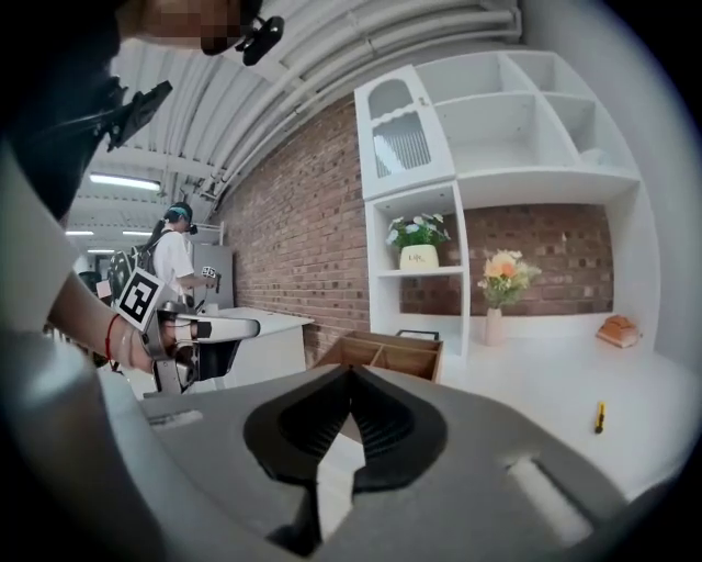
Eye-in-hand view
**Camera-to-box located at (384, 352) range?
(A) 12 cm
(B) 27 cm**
(B) 27 cm

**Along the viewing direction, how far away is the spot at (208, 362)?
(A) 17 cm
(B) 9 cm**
(A) 17 cm

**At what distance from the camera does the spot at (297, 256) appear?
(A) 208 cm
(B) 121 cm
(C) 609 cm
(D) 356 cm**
(B) 121 cm

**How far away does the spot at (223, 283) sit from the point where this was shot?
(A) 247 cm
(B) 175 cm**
(B) 175 cm

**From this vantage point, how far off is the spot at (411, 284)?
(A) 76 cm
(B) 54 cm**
(A) 76 cm

